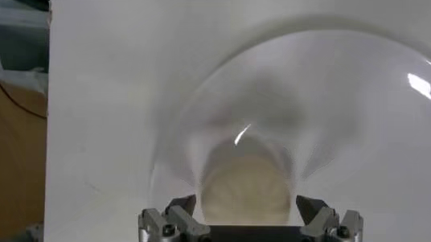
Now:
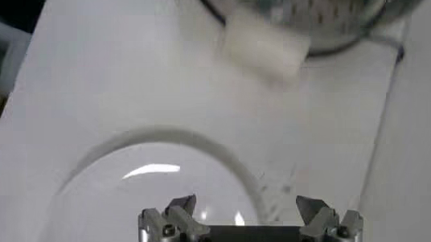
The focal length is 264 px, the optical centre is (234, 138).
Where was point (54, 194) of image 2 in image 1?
[148, 164]
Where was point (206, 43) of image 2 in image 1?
out of view
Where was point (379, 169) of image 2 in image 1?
out of view
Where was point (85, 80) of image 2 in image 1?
out of view
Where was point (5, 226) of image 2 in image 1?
[99, 219]
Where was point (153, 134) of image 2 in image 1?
[269, 37]
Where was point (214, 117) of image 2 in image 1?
out of view
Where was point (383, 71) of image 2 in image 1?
out of view
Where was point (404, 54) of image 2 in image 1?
out of view
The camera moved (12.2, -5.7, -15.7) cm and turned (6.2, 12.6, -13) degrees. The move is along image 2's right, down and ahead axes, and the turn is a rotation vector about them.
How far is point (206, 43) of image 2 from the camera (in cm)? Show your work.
Same point in image 1: out of view, so can't triangulate
Depth by eye ≈ 43.1 cm
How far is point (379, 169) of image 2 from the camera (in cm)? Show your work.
Same point in image 1: out of view, so can't triangulate
Depth by eye ≈ 49.4 cm
